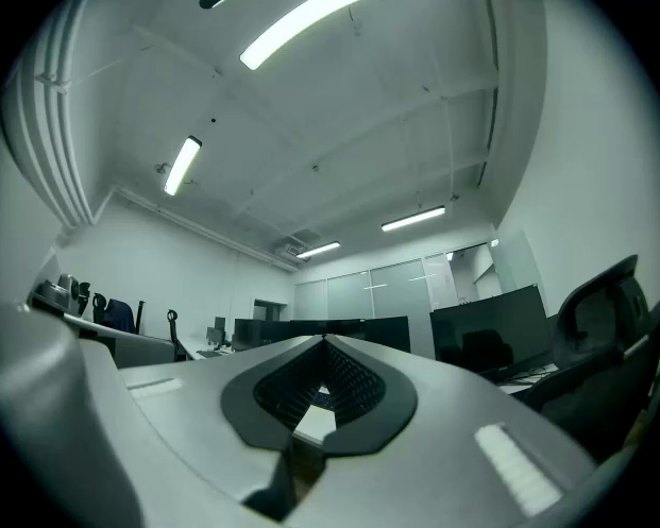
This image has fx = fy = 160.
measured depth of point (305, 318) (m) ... 4.24
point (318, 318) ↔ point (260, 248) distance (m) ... 2.44
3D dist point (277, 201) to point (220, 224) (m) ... 1.56
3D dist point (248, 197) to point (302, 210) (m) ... 1.22
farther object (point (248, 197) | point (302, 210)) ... point (302, 210)
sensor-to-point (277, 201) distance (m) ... 3.19
